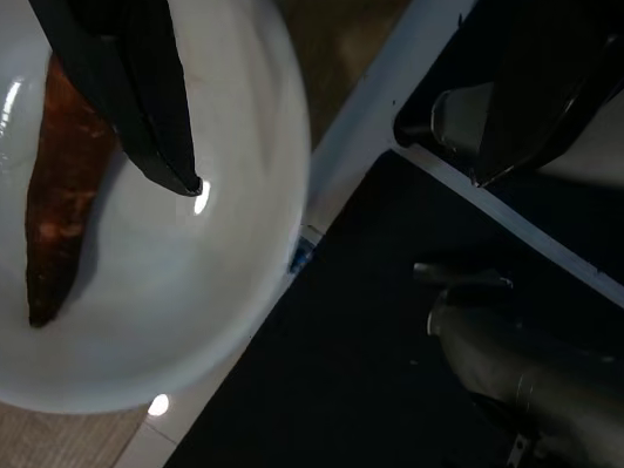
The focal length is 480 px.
Point to the vegetable, then give the depth in inches.
=> x=60, y=197, 6 in
